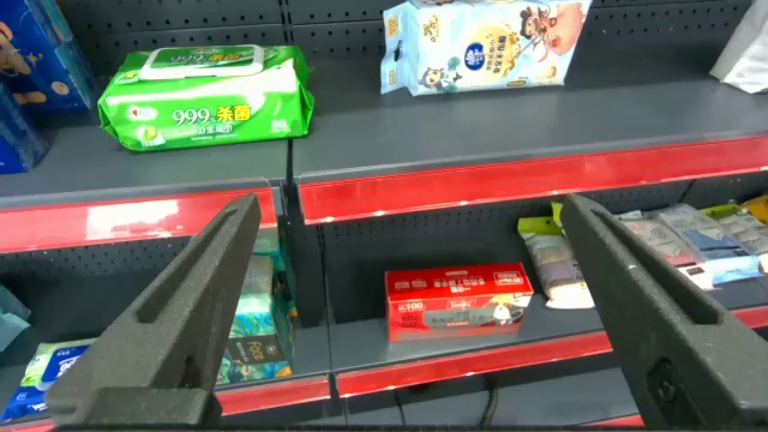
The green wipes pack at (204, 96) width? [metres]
0.108 metres.
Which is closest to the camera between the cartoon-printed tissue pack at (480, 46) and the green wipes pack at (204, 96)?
The green wipes pack.
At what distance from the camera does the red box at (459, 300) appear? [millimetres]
635 millimetres.
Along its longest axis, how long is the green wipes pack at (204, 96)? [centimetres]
19.4 centimetres.
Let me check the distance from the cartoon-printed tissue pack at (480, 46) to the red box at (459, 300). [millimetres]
375 millimetres.
